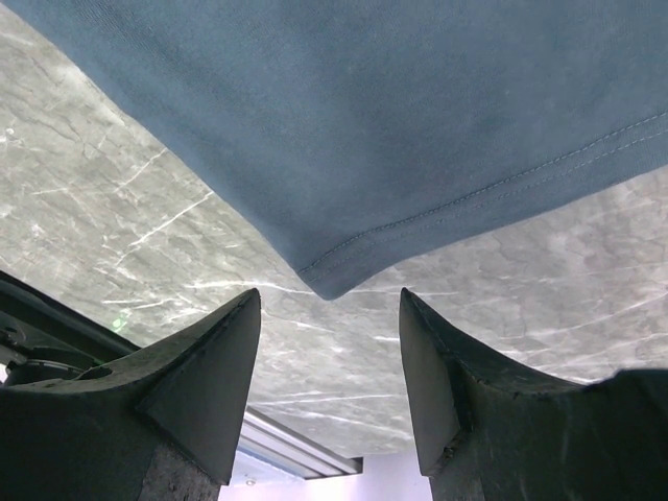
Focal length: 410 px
Q: From the camera's point of view, is the surface at [119, 271] more than 500 millimetres away? Reply YES or NO.
A: NO
Q: Estimate the camera's range to the surface at [366, 381].
A: 271 millimetres
Q: So how far away from us is the surface at [361, 285] in this picture?
A: 195 millimetres
Q: If I'm looking through this camera, how far away is the surface at [307, 296]?
A: 205 millimetres
